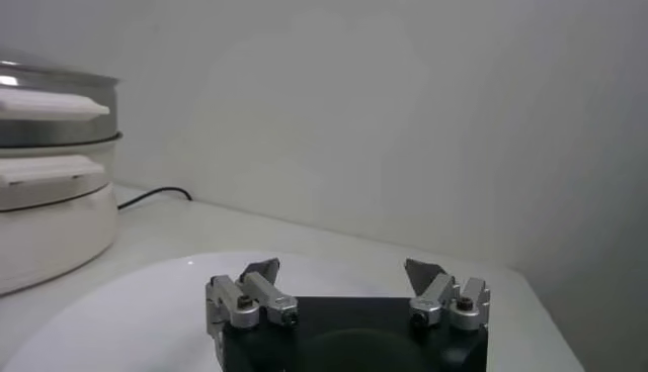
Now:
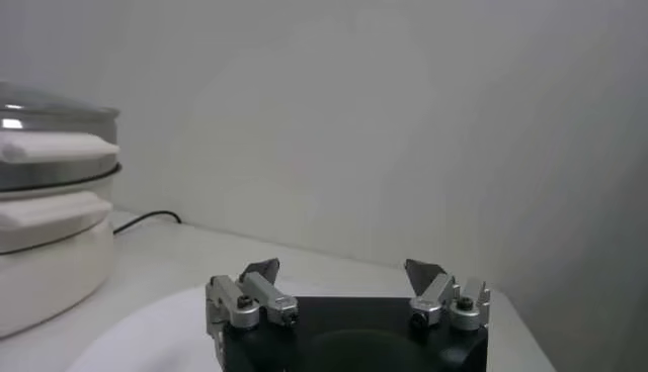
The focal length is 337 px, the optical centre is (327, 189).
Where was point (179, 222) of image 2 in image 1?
[189, 199]
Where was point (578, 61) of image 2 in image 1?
[611, 16]
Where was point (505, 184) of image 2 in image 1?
[524, 157]
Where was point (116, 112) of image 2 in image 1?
[117, 80]
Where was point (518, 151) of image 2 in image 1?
[539, 120]
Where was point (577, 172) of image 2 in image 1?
[606, 142]
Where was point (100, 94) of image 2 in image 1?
[113, 73]
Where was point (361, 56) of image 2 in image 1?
[369, 22]
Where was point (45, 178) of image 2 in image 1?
[36, 138]
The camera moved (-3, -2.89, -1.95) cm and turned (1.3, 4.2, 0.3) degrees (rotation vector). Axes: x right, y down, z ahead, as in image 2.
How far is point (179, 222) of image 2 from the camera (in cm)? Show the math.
In image 1: (189, 199)
Lens distortion: small
Corrected for the turn = (189, 199) rotated by (-1.3, -4.2, -0.3) degrees = (159, 208)
Shift in x = 159 - 179 = -20 px
Pixels from centre = 159 - 327 = -168 px
Depth = (focal length * move right - pixels from centre * move ahead) / shift = (337 * (-3) - (-168) * (-1.95)) / (-20) = (-1011 - 327.6) / (-20) = -1338.6 / (-20) = 66.9 cm
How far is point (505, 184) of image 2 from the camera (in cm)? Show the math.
In image 1: (524, 157)
Lens distortion: small
Corrected for the turn = (524, 157) rotated by (-1.3, -4.2, -0.3) degrees = (492, 165)
Shift in y = 165 - 184 = -19 px
Pixels from centre = 165 - 189 = -24 px
Depth = (focal length * move down - pixels from centre * move ahead) / shift = (337 * (-2.89) - (-24) * (-1.95)) / (-19) = (-973.93 - 46.8) / (-19) = -1020.73 / (-19) = 53.7 cm
